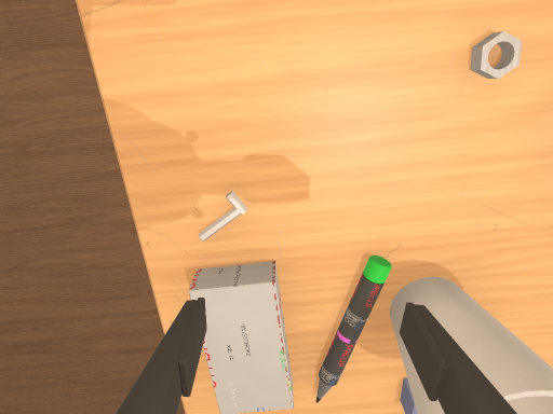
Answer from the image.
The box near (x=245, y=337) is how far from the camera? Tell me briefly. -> 0.218m from the camera.
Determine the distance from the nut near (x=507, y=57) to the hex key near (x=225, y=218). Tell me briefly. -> Looks like 0.176m.
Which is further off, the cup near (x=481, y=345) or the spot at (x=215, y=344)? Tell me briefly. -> The spot at (x=215, y=344), I'd say.
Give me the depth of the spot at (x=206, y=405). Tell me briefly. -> Somewhere near 0.277m.
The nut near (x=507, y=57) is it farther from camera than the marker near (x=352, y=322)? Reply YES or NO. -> NO.
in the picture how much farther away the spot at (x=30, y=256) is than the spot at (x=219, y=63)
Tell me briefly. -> by 0.896m
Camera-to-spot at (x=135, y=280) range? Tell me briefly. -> Close to 1.113m.
